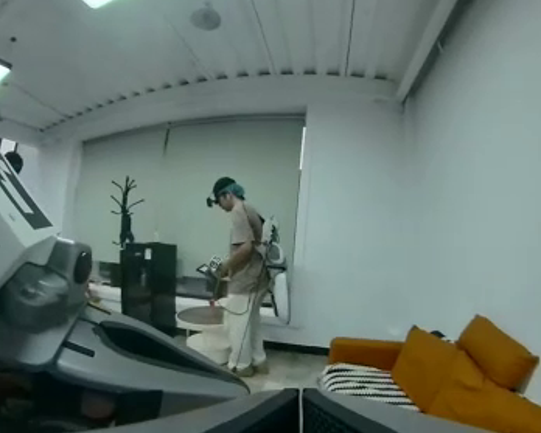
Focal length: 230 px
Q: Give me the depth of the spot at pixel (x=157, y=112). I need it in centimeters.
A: It's roughly 312.2 cm from the lens.
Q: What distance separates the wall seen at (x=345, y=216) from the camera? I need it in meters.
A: I'd estimate 2.371 m.
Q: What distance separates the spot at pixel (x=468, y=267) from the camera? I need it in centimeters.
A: About 106.6 cm from the camera.
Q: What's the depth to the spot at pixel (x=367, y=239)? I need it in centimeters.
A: Roughly 225.3 cm from the viewpoint.
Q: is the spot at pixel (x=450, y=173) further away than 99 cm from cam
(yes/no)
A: Yes.
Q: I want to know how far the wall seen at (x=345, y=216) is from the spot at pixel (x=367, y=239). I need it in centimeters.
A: 33.2 cm
